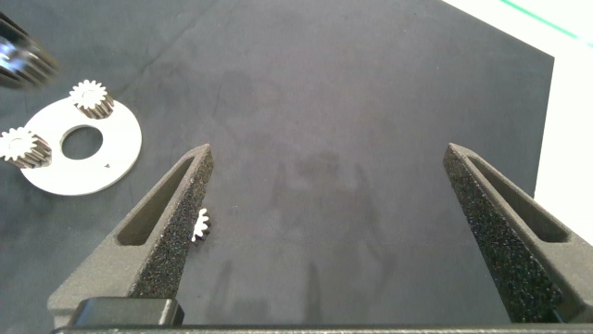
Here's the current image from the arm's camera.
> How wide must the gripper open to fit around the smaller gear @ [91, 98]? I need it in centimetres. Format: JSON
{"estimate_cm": 4}
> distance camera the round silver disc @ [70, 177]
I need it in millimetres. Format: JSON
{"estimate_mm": 364}
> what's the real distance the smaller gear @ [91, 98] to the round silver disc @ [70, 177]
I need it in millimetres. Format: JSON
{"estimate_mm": 101}
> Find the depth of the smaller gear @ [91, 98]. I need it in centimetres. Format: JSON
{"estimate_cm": 37}
